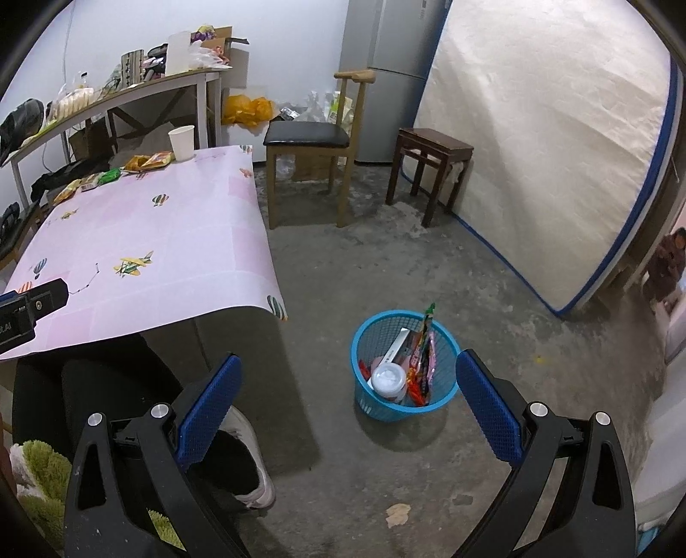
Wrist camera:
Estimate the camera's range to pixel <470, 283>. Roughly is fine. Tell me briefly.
Somewhere near 40 inches.
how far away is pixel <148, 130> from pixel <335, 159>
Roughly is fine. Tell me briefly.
52 inches or so.
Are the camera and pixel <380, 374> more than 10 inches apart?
Yes.
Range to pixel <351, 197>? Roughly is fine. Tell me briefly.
About 55 inches from the camera.
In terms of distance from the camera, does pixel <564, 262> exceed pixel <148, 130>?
No.
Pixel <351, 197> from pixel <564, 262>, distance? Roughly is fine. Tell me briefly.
Close to 45 inches.
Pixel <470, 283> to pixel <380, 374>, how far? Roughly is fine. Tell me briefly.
Close to 29 inches.
